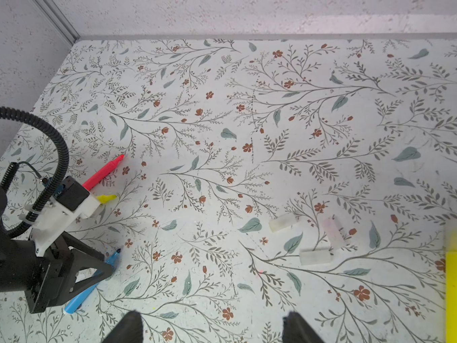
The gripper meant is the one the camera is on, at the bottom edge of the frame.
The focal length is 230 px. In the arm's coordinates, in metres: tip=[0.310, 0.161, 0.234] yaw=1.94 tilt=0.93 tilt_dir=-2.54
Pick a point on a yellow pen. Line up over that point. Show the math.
Yellow pen: pixel (456, 226)
Going straight down, the gripper lands at: (263, 311)
Offset right in the image: about 0.224 m
Offset up in the image: about 0.080 m
Image right, in the arm's axes = (cos(yaw), sin(yaw)) = (cos(1.94), sin(1.94)) = (-0.361, 0.933)
Image up, in the arm's axes = (-sin(yaw), cos(yaw)) = (-0.933, -0.361)
Move = offset right * image right + offset up * image up = 0.224 * (-0.361, 0.933) + 0.080 * (-0.933, -0.361) = (-0.156, 0.180) m
Goal = tip + move = (0.310, 0.161) + (-0.156, 0.180) = (0.154, 0.341) m
Length of the move = sqrt((-0.156)^2 + 0.180^2) = 0.238 m
Lined up to begin with (within 0.02 m)? 0.238 >= 0.02, so no
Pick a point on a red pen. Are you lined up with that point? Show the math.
Red pen: pixel (111, 165)
Going straight down, the gripper lands at: (263, 311)
Offset right in the image: about -0.264 m
Offset up in the image: about 0.240 m
Image right, in the arm's axes = (cos(yaw), sin(yaw)) = (cos(1.94), sin(1.94)) = (-0.361, 0.933)
Image up, in the arm's axes = (-sin(yaw), cos(yaw)) = (-0.933, -0.361)
Move = offset right * image right + offset up * image up = -0.264 * (-0.361, 0.933) + 0.240 * (-0.933, -0.361) = (-0.129, -0.333) m
Goal = tip + move = (0.310, 0.161) + (-0.129, -0.333) = (0.181, -0.172) m
Length of the move = sqrt((-0.129)^2 + (-0.333)^2) = 0.357 m
Lined up (within 0.02 m)? 0.357 >= 0.02, so no
